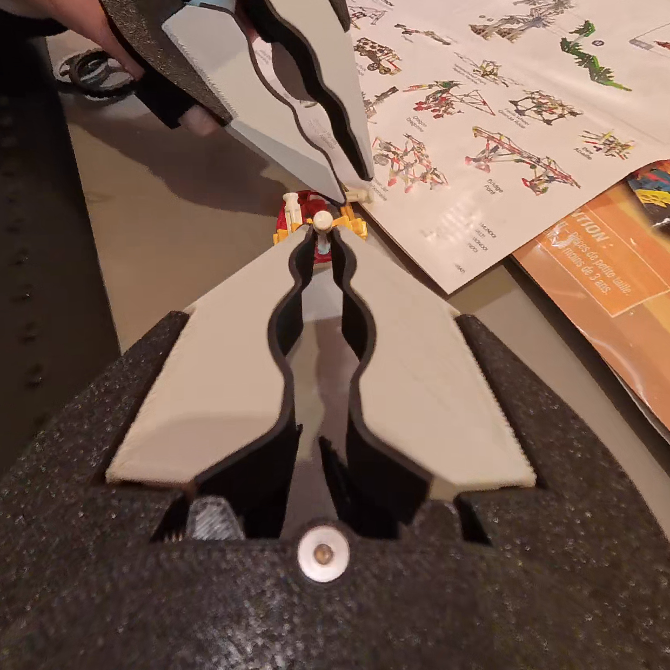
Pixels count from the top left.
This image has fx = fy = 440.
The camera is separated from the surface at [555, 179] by 202 mm.
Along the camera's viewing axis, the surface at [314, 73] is 172 mm out.
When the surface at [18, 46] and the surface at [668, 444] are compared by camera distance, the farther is the surface at [18, 46].
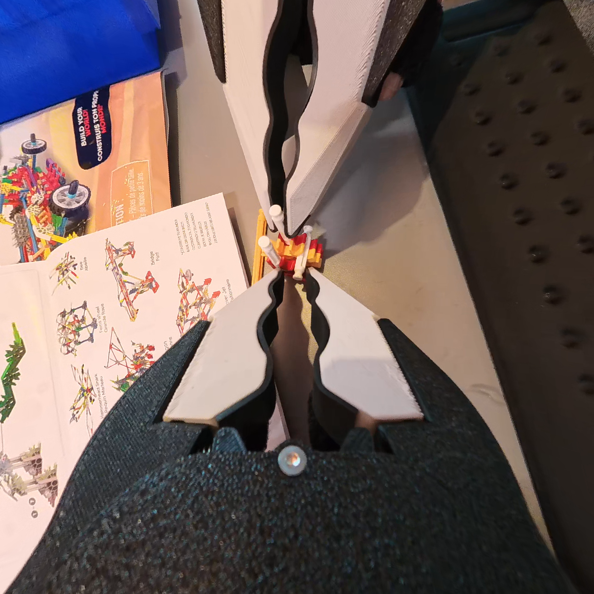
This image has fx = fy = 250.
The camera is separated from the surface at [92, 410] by 157 mm.
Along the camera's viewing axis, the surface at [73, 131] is 205 mm out.
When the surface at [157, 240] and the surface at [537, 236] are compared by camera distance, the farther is the surface at [157, 240].
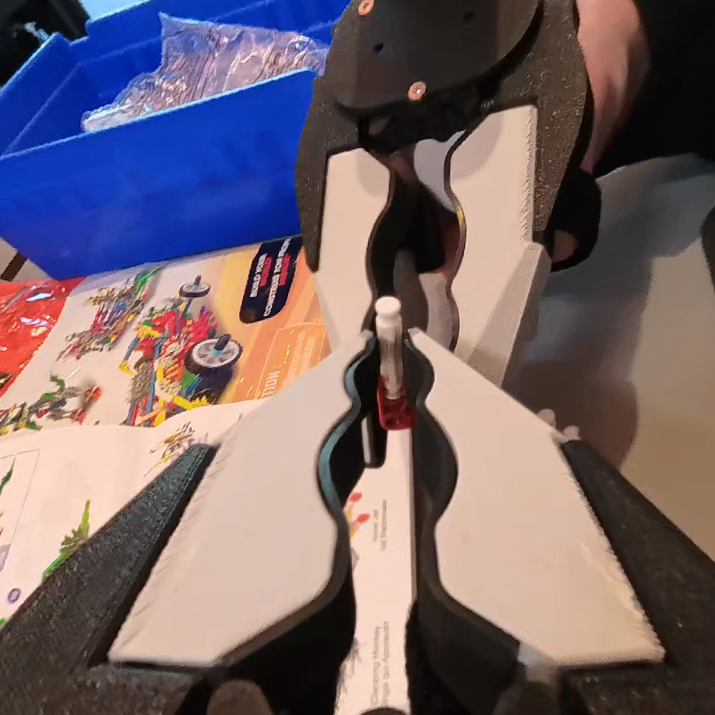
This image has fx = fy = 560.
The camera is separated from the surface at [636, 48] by 221 mm.
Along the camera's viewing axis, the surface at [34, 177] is 372 mm out.
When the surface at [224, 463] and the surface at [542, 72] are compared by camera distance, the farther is the surface at [542, 72].
